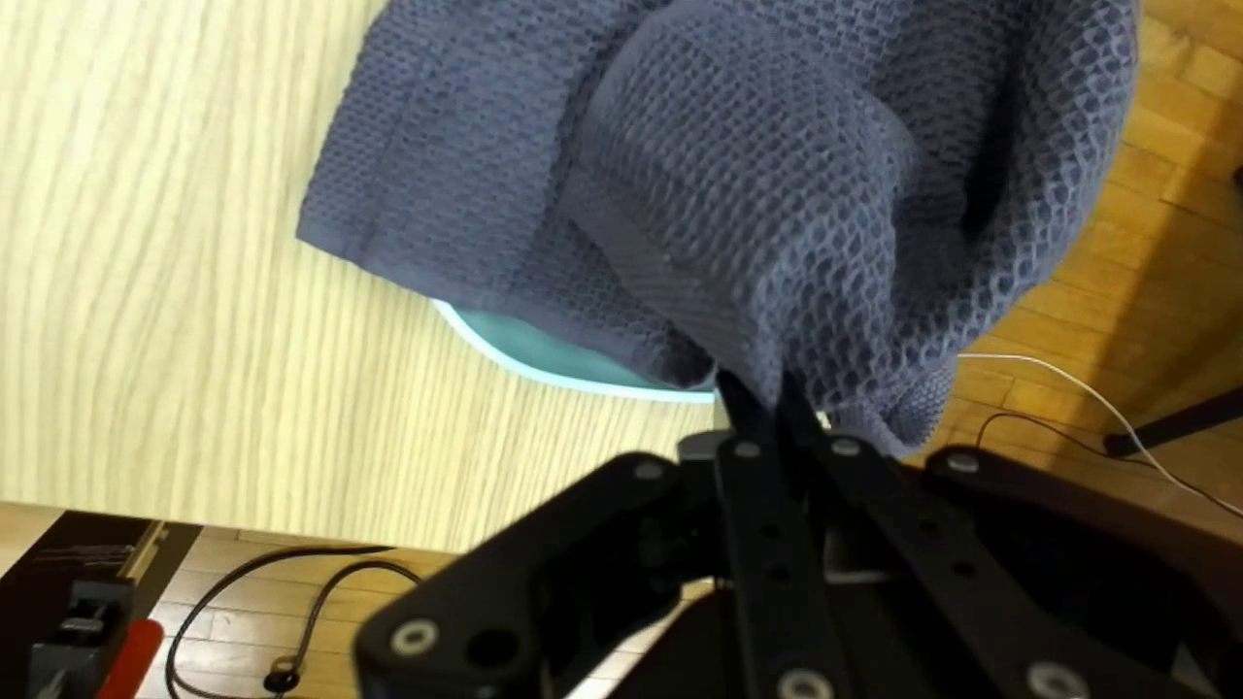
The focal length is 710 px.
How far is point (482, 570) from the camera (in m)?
0.095
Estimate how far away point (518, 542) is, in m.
0.101
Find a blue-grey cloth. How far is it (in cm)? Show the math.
Location: (602, 197)
Endpoints: (299, 227), (1079, 227)
Size in the image = 1079 − 299 = 780 px
Actual size ≈ 20.5 cm
Distance = focal length × actual size ÷ size in the image = 710 × 20.5 ÷ 780 = 18.7 cm
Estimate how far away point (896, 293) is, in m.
0.165
